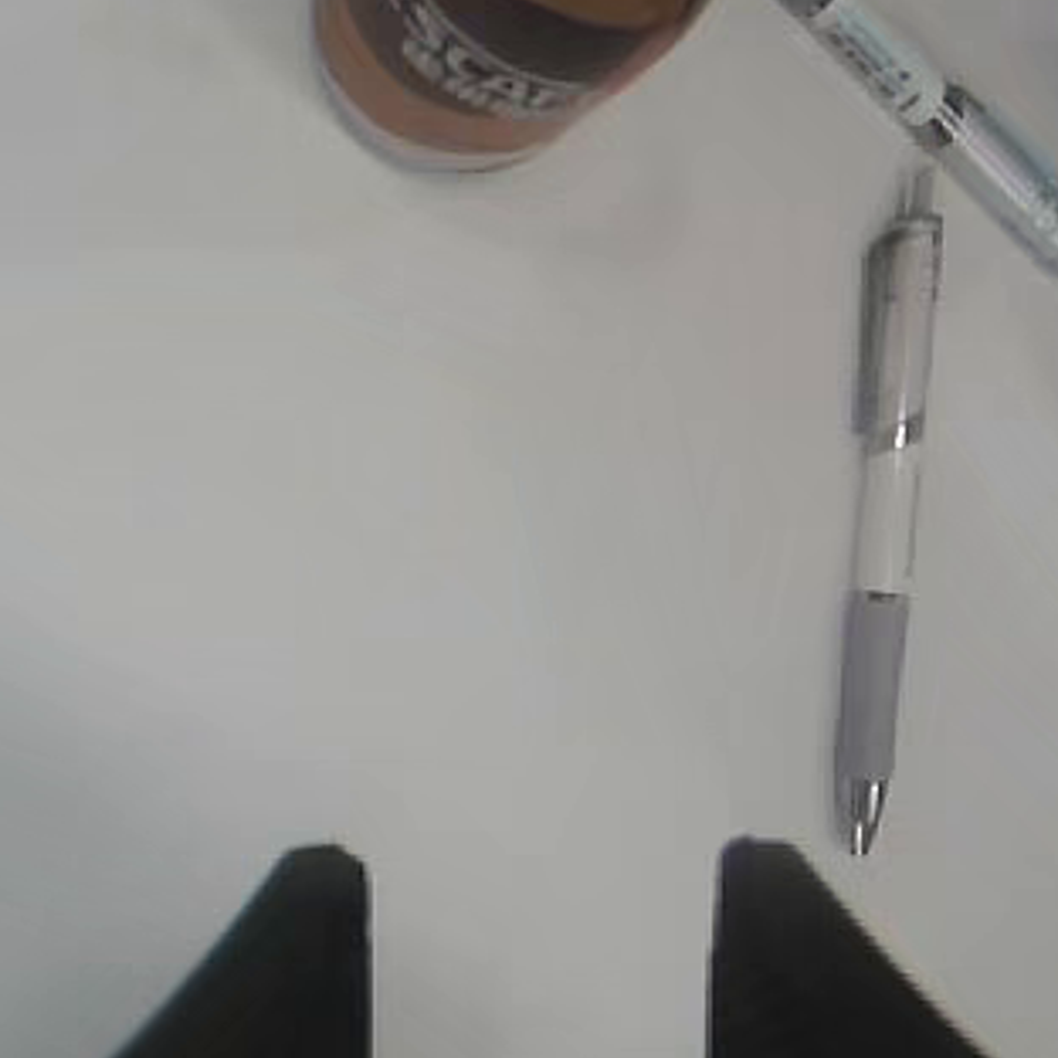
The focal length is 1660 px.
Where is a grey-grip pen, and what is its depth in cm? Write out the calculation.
Pixel: (907, 252)
Edge pixels: (851, 845), (912, 173)
Size in the image = √((912 - 851)² + (845 - 173)²) = 675 px
True size ≈ 15.0 cm
Distance from the camera = focal length · true size / size in the image = 1660 · 15.0 / 675 = 36.9 cm
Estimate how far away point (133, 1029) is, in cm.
31.0
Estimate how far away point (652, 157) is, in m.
0.35
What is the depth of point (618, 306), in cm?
34.9
